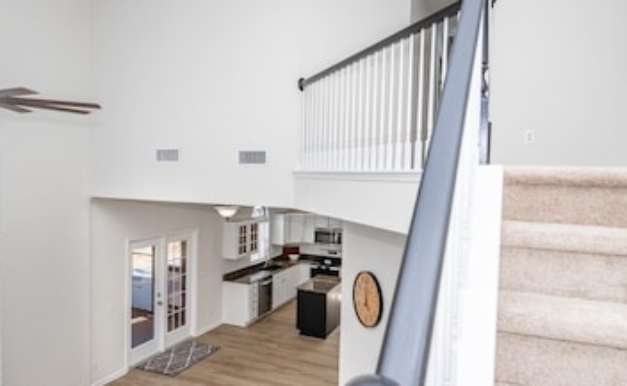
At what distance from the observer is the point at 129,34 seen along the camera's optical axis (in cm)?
571

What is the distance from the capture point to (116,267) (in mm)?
6449

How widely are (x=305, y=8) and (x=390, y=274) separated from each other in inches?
113

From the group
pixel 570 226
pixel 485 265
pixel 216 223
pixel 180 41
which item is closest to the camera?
pixel 485 265

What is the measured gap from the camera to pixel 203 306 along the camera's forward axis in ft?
28.5

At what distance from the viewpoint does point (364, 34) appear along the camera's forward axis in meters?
5.12

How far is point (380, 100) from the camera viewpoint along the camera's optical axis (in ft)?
10.9

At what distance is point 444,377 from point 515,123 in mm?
3705

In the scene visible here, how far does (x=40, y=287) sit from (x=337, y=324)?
555 centimetres

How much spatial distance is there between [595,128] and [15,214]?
582 cm

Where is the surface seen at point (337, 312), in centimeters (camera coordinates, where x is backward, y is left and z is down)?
(-915, -48, 244)

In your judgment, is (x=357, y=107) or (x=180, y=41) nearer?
(x=357, y=107)

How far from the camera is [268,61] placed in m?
4.92

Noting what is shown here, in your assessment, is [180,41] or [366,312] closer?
[366,312]

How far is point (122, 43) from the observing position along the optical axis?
575cm

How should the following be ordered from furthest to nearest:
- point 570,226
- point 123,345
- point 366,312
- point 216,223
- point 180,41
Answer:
point 216,223
point 123,345
point 180,41
point 366,312
point 570,226

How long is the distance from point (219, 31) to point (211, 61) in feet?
1.11

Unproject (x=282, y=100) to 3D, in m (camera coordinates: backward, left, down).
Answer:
(-4.85, 0.33, -0.95)

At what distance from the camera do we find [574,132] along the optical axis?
394cm

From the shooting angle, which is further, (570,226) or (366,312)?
(366,312)

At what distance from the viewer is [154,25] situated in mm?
5567

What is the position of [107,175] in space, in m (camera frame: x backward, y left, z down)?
(-5.84, 2.63, -0.21)

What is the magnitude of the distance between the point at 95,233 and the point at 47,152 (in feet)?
4.15
